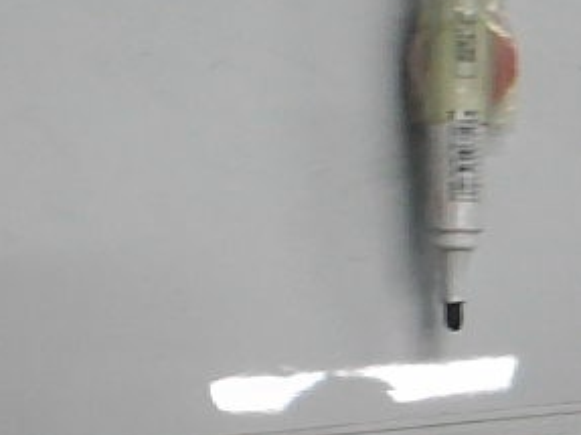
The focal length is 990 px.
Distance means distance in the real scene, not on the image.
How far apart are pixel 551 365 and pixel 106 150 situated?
0.451 feet

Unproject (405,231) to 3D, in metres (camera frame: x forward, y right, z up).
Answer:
(0.280, 0.032, -0.004)

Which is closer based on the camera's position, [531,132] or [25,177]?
[25,177]

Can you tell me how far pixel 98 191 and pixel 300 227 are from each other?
56 mm

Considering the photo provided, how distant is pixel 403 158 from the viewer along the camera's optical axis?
0.927ft

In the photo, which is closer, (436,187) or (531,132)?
(436,187)

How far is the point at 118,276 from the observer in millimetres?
268

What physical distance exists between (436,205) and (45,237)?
10.4 cm

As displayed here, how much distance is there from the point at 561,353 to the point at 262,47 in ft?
0.393

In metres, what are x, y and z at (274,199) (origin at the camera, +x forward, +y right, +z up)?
(0.276, -0.005, 0.005)

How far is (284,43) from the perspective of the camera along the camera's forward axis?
28.1 cm

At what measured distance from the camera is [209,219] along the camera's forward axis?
0.273 meters

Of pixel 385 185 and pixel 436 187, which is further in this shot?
pixel 385 185

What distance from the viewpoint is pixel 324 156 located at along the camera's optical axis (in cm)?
28.0

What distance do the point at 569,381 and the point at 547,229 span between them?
0.141 feet

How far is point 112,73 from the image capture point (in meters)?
0.274

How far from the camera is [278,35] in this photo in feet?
0.923

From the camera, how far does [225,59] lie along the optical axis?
27.9cm

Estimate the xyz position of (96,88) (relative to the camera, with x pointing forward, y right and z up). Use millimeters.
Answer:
(273, -53, 35)

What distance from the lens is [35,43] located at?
0.892 ft

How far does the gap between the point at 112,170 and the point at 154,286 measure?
34 millimetres
